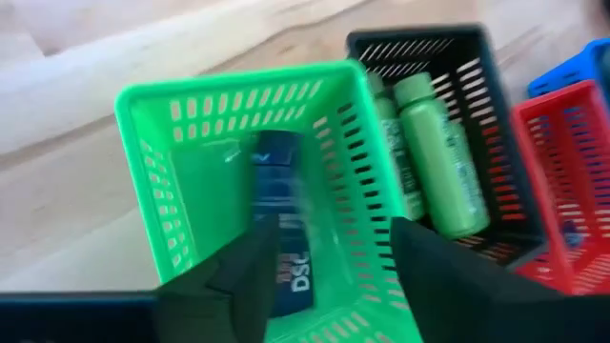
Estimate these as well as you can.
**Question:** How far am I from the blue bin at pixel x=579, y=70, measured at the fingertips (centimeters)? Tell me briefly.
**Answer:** 32 centimeters away.

